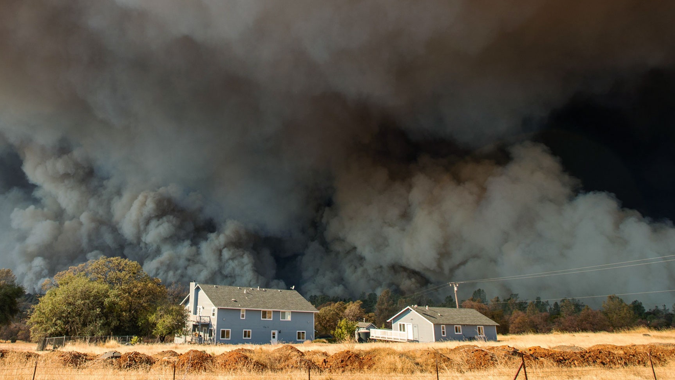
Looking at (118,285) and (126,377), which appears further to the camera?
(118,285)

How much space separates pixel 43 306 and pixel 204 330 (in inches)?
704

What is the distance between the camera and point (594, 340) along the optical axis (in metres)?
34.0

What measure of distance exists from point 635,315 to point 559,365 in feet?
245

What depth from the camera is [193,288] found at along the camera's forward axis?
50.2 metres

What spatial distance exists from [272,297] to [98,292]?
22.4 meters

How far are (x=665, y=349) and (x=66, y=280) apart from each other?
1867 inches

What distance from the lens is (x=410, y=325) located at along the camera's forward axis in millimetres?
52842

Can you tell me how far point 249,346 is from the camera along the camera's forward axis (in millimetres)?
33995

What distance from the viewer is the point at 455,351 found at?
2327cm

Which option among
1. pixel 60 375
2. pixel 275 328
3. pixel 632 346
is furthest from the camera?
pixel 275 328

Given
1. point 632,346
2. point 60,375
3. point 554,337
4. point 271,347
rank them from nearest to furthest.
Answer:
1. point 60,375
2. point 632,346
3. point 271,347
4. point 554,337

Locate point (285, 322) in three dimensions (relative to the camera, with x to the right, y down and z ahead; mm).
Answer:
(-6866, 17188, 49748)

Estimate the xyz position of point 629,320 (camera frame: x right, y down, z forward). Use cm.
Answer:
(5186, 2341, 7234)

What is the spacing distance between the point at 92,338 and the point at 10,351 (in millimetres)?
14765

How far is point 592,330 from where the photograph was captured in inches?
2682

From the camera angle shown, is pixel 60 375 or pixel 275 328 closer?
pixel 60 375

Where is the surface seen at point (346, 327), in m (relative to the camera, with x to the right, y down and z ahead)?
(0.88, 16.17, 45.50)

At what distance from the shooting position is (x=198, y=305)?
49521 millimetres

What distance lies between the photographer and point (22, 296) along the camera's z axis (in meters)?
45.1

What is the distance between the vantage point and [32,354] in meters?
19.2

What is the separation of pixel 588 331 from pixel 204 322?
5733 centimetres
